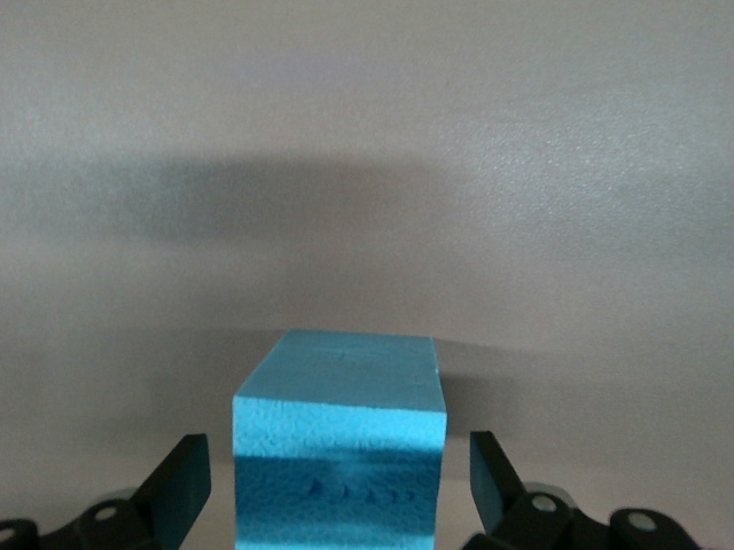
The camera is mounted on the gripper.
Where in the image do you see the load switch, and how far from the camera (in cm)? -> I don't see any load switch in this image.
How far off is the point at (x=579, y=487) from whoever took this picture? (in cm) No need to be exact. Reply in plain English. -> The depth is 19 centimeters.
Of the point at (x=450, y=42) and the light blue block, which one is farther from the camera? Reply in plain English. -> The point at (x=450, y=42) is deeper.
Depth estimate for the point at (x=593, y=312), please. (in cm) No need to be exact. Reply in plain English. -> That's 17 centimeters.
